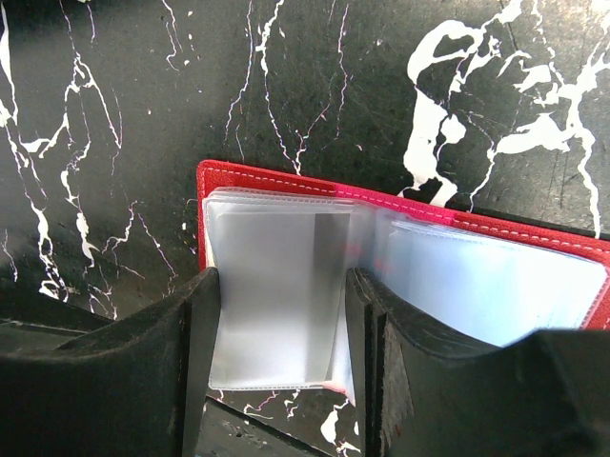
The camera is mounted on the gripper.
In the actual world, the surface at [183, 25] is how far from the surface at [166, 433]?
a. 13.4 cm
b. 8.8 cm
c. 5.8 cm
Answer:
a. 13.4 cm
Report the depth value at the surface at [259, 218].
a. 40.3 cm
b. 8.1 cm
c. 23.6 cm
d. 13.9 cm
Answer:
d. 13.9 cm
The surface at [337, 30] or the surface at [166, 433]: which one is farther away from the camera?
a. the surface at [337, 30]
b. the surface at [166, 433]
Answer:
a. the surface at [337, 30]
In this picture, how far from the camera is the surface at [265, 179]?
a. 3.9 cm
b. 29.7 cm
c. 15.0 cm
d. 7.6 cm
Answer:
c. 15.0 cm
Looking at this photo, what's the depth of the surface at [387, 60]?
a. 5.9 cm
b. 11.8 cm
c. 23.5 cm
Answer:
b. 11.8 cm
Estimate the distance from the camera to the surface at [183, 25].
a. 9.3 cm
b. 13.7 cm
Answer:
b. 13.7 cm
